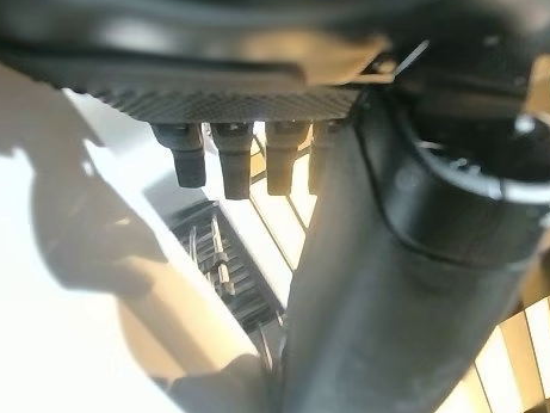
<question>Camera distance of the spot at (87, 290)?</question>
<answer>0.094 m</answer>
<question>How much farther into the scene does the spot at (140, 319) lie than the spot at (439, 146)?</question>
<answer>0.051 m</answer>
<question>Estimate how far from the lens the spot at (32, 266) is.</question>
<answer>0.081 m</answer>
